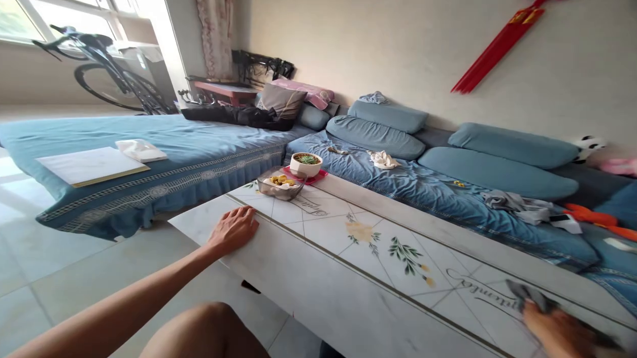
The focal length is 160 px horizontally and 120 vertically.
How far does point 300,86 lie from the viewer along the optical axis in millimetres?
1425

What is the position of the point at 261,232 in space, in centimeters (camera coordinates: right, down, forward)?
(-16.0, 19.7, 43.3)

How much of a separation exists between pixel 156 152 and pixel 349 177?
39.36 inches

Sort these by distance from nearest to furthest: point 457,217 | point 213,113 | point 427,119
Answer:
point 457,217, point 213,113, point 427,119

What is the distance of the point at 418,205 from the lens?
1.01 metres

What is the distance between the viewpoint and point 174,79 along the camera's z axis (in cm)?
152.6

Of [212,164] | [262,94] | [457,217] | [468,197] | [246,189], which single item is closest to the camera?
[246,189]

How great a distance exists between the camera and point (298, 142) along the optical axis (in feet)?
4.00

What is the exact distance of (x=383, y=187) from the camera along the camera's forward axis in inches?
40.32

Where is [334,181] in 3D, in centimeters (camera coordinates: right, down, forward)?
(7.0, 1.6, 72.8)

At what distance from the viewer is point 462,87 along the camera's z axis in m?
1.18

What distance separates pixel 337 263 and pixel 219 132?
121.1cm

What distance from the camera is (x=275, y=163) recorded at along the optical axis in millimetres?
1179

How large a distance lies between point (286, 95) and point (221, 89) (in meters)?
0.71

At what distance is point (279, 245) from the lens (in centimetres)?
41.3

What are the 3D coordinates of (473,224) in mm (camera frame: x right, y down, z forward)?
(890, 347, 957)

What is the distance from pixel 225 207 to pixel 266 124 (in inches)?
42.61

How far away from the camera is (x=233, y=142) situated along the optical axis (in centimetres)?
94.2

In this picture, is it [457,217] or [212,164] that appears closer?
[212,164]

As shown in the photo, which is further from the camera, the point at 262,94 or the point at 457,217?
the point at 262,94

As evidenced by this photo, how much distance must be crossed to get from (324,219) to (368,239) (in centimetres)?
15.5

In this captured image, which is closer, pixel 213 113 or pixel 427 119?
pixel 213 113

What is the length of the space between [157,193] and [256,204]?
491mm
